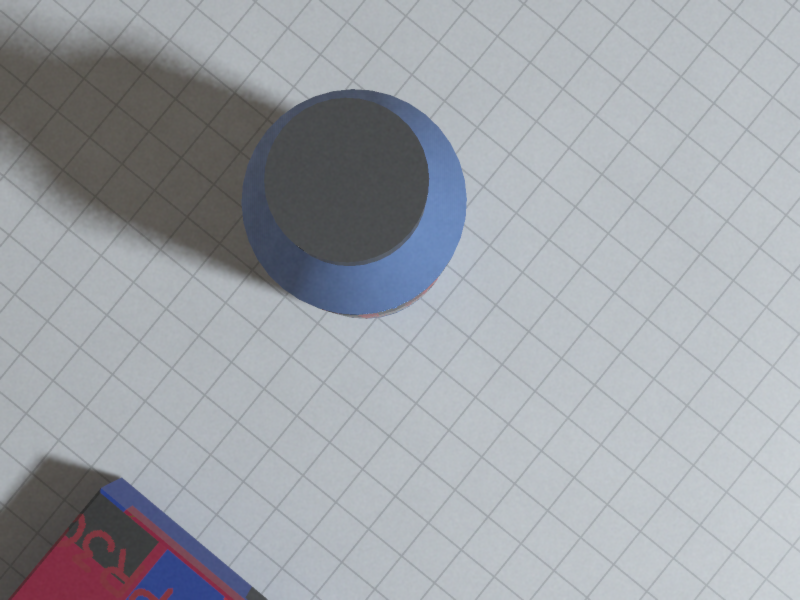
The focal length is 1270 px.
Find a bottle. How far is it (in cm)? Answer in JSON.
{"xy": [354, 203], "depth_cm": 23.0}
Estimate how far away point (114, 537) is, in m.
0.323
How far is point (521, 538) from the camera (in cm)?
34.9
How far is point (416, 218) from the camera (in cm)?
23.0
